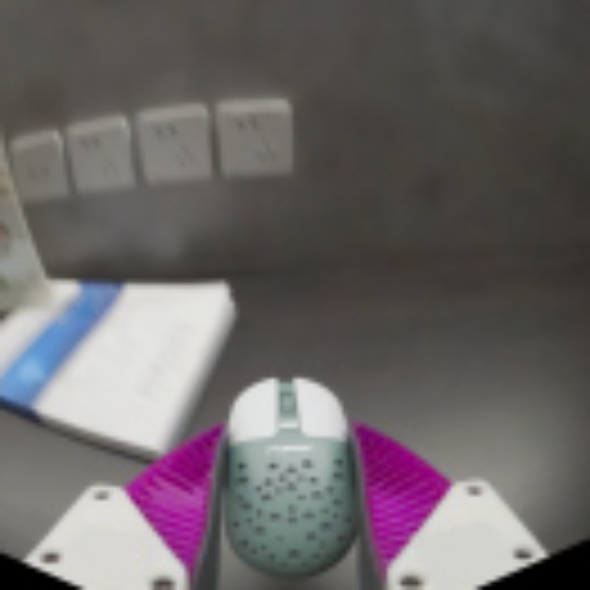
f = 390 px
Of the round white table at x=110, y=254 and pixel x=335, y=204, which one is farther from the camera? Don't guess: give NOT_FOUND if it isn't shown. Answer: NOT_FOUND
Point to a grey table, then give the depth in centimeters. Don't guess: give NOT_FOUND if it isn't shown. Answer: x=452, y=340, 43cm
